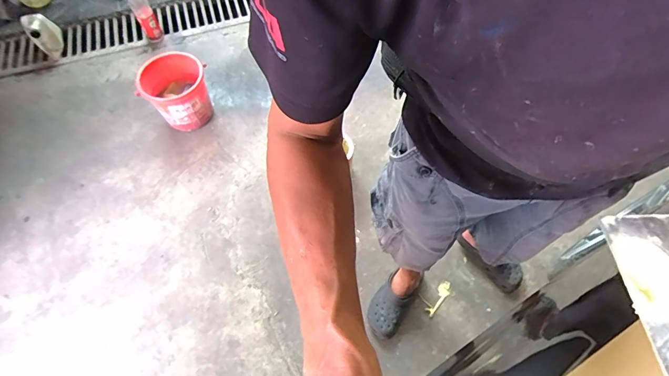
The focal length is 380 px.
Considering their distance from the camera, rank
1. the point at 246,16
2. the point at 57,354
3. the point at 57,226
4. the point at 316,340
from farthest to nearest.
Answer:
the point at 246,16 → the point at 57,226 → the point at 57,354 → the point at 316,340

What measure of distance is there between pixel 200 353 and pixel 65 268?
1.839 feet

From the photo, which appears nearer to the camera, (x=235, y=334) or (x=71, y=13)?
(x=235, y=334)

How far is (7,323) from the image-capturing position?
1.200m

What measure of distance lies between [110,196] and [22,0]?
4.385 ft

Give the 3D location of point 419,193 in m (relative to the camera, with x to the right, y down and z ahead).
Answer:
(0.130, 0.008, 0.578)

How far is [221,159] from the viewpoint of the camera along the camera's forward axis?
4.841 feet

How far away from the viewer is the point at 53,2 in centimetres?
211.8

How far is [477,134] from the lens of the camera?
1.278ft

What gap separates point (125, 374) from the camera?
1.109 metres

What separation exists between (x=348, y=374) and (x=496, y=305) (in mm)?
1093

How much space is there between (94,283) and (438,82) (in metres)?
1.337

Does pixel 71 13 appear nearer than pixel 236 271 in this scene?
No

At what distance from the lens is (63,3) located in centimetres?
217.0

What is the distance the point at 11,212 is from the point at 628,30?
5.786 ft

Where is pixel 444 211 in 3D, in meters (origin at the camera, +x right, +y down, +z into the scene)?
(0.176, 0.038, 0.603)

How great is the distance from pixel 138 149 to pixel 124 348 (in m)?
0.737

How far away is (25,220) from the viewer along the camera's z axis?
134.2 cm

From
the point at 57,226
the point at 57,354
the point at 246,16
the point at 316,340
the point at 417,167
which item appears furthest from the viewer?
the point at 246,16

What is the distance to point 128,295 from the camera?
1229mm

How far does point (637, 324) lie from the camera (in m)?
0.366

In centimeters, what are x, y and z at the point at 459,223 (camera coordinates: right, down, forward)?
(21.5, 6.2, 64.6)

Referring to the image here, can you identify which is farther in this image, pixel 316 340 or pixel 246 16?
pixel 246 16
